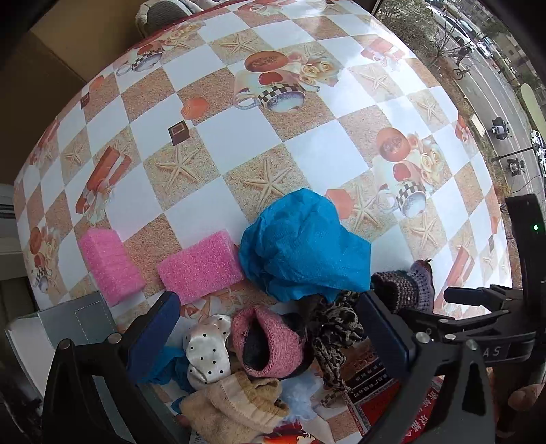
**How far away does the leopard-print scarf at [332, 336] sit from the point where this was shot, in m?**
I'd say 0.133 meters.

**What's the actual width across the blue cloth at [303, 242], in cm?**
It measures about 7.7 centimeters.

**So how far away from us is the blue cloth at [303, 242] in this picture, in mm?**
I'd estimate 123 millimeters.

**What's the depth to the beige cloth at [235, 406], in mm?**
Approximately 103 millimeters.

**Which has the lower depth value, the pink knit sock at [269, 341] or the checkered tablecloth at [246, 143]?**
I'd say the pink knit sock.

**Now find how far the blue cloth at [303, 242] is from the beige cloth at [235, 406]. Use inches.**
I get 4.7 inches.

